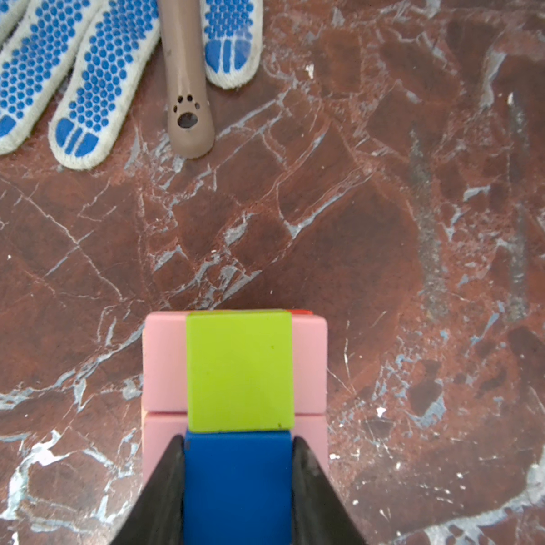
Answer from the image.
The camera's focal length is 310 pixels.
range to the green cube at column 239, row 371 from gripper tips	1.1 inches
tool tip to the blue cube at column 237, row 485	0.5 inches
